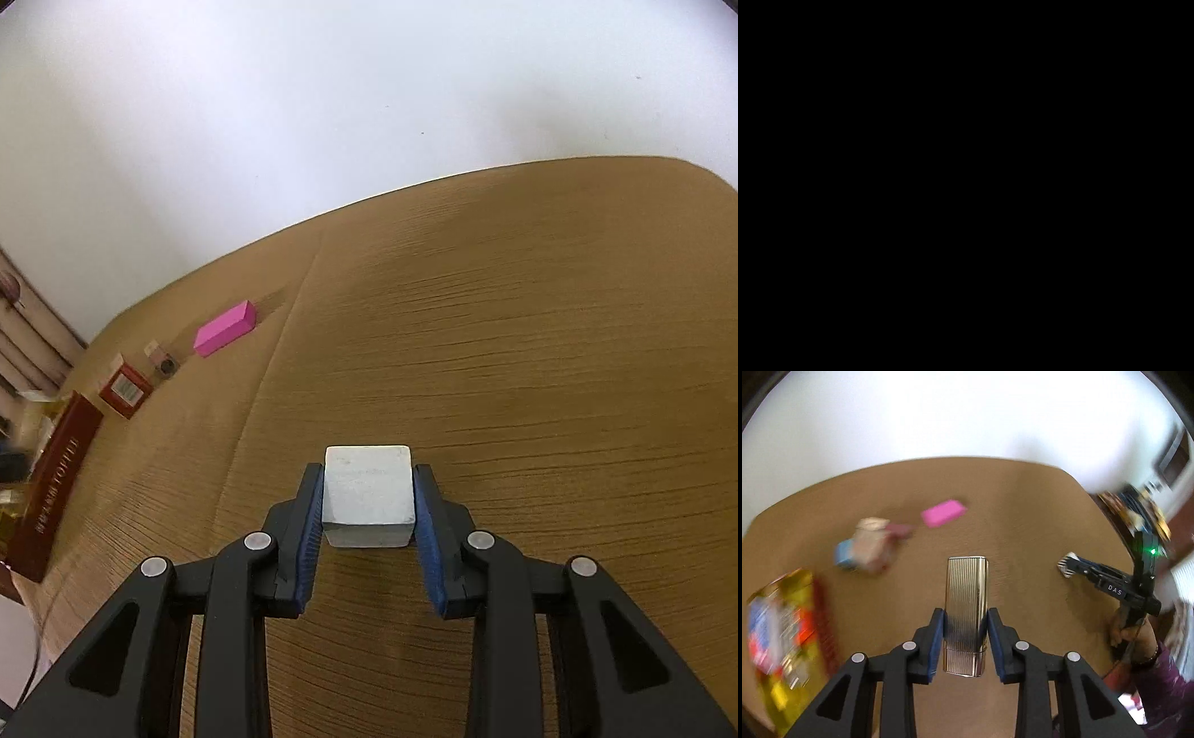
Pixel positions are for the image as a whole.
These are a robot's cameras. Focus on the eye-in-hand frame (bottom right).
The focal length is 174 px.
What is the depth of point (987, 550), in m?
0.287
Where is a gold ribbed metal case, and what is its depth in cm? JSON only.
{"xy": [965, 594], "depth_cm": 11.2}
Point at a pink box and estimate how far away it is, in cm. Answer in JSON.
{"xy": [944, 513], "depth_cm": 30.0}
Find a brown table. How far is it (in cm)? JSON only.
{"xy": [1025, 506], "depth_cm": 36.0}
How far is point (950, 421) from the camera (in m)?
0.321
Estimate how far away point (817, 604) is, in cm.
18.9
